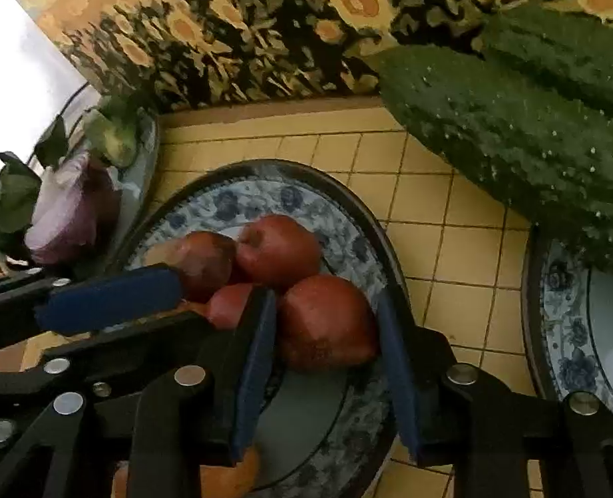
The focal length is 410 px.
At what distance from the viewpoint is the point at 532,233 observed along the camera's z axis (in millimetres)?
117

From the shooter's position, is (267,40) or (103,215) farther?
(103,215)

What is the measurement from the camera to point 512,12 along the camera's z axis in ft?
0.37

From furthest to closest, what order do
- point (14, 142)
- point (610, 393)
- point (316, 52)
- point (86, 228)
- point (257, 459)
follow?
1. point (14, 142)
2. point (86, 228)
3. point (316, 52)
4. point (257, 459)
5. point (610, 393)

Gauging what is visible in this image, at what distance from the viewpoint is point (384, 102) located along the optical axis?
0.439 ft

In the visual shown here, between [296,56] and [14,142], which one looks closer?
[296,56]

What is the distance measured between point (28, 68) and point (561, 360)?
19.10 inches

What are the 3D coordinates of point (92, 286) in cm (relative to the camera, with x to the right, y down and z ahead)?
(-7.9, 1.6, 13.6)

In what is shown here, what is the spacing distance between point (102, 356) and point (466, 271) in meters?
0.12

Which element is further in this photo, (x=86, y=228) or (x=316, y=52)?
(x=86, y=228)

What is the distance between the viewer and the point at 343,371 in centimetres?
14.4

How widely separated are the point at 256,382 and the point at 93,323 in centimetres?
8.4

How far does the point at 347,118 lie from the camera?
197mm

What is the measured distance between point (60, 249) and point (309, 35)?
18.4 cm

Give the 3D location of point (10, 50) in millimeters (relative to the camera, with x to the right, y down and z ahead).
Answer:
(-312, -188, 303)

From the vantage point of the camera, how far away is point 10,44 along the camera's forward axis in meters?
0.30

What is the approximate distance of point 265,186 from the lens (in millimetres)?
190

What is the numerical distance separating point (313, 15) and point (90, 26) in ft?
0.59

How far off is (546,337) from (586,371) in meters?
0.02

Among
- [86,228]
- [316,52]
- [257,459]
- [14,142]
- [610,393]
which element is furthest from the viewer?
[14,142]

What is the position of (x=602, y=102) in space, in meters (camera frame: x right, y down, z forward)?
(0.084, -0.039, 0.089)

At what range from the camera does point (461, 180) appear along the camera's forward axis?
0.15 m

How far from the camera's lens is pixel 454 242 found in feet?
0.48
